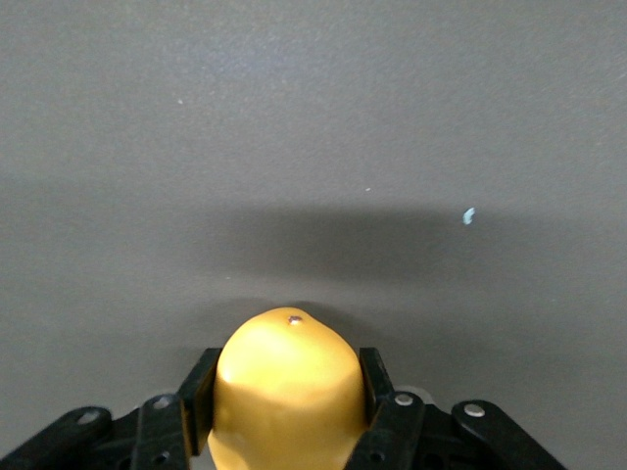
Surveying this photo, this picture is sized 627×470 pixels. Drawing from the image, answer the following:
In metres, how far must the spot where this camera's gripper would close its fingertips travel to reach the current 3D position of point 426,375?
0.063

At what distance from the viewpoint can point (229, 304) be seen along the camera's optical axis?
0.170 meters

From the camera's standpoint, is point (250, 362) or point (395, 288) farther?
point (395, 288)

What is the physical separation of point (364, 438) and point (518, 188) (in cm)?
12.0

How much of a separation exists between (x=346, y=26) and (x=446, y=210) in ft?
0.272

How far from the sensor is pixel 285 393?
0.120 meters

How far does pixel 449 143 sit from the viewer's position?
154 mm

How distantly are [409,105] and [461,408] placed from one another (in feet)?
0.363

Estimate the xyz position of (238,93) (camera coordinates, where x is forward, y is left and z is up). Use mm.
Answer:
(151, 31, 58)

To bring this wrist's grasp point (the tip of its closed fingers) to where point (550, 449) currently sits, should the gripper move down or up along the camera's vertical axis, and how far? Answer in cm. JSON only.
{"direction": "down", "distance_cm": 4.1}

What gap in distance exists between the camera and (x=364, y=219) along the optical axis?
0.529 feet

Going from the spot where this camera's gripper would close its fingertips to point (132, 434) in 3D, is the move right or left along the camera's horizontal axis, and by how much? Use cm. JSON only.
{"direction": "left", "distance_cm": 4.2}

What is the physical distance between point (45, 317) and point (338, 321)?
0.134 metres

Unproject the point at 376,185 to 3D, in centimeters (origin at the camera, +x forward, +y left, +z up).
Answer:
(15.8, -2.5, 2.2)

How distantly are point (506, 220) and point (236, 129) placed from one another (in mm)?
119

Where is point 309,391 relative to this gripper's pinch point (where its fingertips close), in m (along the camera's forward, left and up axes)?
(-0.044, -0.008, 0.014)

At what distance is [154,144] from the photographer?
0.511 ft

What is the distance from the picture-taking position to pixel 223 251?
6.49 inches

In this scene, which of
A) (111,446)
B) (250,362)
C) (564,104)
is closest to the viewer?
(111,446)

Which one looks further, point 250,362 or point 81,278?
point 81,278

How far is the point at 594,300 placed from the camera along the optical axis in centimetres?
16.7

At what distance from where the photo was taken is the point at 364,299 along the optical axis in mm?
168

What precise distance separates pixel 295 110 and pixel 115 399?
0.522 feet

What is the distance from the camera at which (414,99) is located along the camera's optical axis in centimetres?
15.0

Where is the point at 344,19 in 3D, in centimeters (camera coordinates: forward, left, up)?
(14.4, -1.1, 8.4)

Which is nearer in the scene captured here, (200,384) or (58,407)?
(200,384)

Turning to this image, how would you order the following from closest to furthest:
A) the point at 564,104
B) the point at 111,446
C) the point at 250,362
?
the point at 111,446 → the point at 250,362 → the point at 564,104
